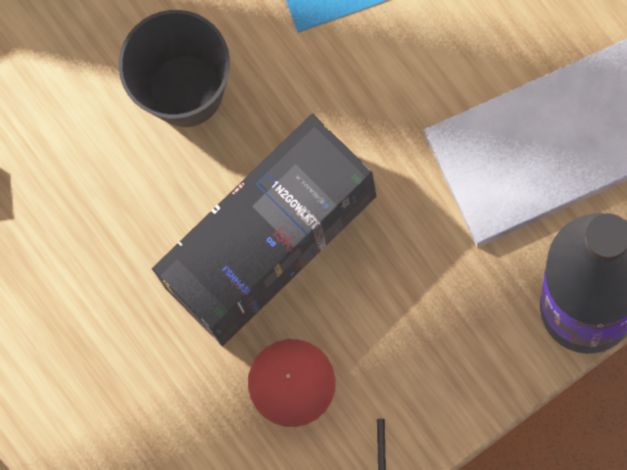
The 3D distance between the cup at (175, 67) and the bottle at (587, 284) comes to 0.44 metres.
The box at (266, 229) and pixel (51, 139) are 0.23 metres apart.
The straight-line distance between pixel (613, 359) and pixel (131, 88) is 0.87 metres.
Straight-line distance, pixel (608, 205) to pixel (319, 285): 0.24 metres.
